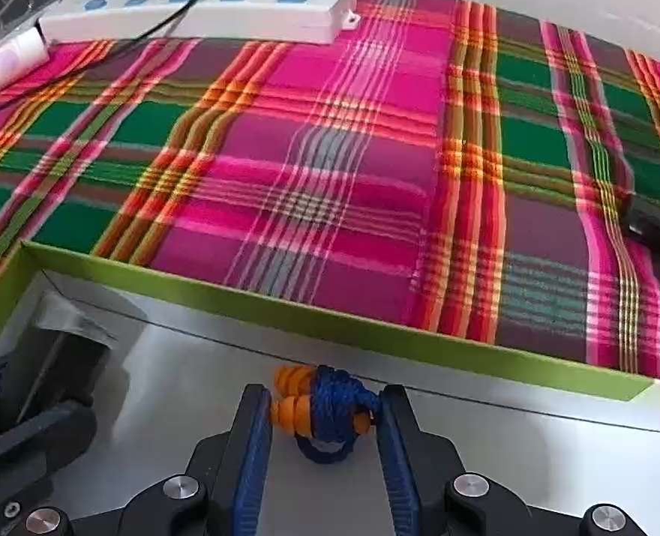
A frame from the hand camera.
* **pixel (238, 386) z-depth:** 13.9 cm
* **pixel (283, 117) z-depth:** 21.9 cm
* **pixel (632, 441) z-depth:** 12.2 cm
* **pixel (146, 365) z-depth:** 14.2 cm
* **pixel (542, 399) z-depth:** 12.4 cm
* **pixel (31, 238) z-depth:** 17.7 cm
